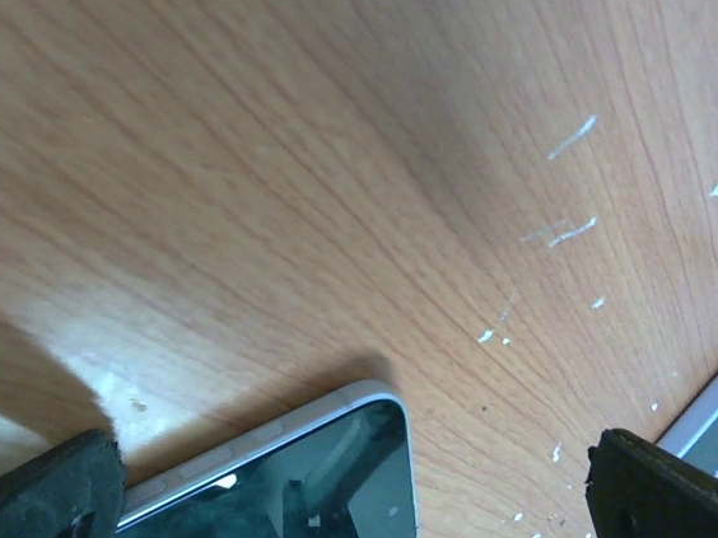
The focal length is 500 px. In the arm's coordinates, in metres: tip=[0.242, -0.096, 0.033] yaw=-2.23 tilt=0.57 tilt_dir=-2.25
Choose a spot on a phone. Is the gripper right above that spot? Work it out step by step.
Phone: pixel (307, 499)
Where the gripper would land: (293, 389)
Offset right in the image ≈ -0.002 m
Offset up in the image ≈ -0.027 m
Image right, in the arm's axes = (cos(yaw), sin(yaw)) = (cos(-2.23), sin(-2.23)) = (-0.612, -0.790)
Image up, in the arm's axes = (-sin(yaw), cos(yaw)) = (0.790, -0.612)
Move = offset right * image right + offset up * image up = -0.002 * (-0.612, -0.790) + (-0.027) * (0.790, -0.612) = (-0.020, 0.018) m
Target = tip + move = (0.242, -0.096) + (-0.020, 0.018) = (0.222, -0.078) m
Distance to move = sqrt((-0.020)^2 + 0.018^2) = 0.027 m
Lined up (within 0.02 m)? 0.027 >= 0.02, so no
